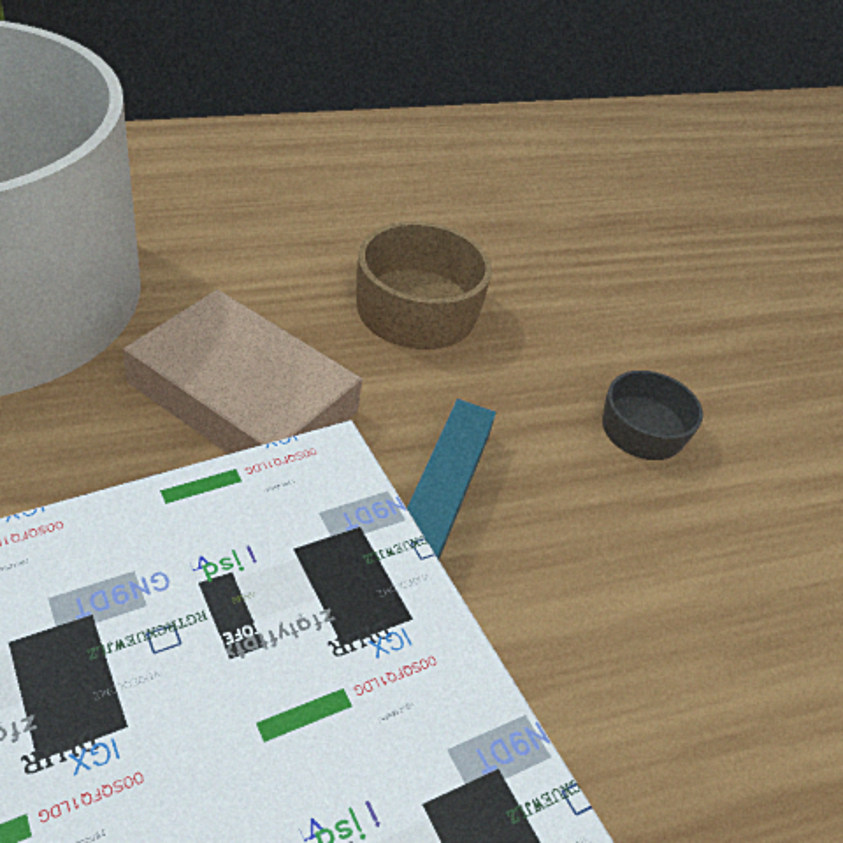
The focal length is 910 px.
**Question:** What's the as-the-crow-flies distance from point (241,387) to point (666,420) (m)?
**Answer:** approx. 0.175 m

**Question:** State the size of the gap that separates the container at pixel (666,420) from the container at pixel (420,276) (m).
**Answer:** approx. 0.065 m

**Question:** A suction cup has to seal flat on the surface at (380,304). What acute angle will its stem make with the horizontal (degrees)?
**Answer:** approx. 2 degrees

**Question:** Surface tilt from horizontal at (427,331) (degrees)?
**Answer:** approx. 86 degrees

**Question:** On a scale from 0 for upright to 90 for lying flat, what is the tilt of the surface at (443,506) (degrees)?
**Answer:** approx. 89 degrees

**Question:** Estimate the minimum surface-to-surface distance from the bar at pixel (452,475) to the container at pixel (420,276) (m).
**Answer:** approx. 0.043 m

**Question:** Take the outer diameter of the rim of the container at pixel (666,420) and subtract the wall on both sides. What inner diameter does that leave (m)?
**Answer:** approx. 0.035 m

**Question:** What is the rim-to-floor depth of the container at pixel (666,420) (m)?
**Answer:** approx. 0.012 m

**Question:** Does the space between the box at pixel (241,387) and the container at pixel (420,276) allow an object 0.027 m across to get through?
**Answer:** yes

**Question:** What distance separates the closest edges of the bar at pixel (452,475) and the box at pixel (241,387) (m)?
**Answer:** approx. 0.036 m

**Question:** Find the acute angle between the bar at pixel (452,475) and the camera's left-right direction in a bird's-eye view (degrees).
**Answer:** approx. 71 degrees

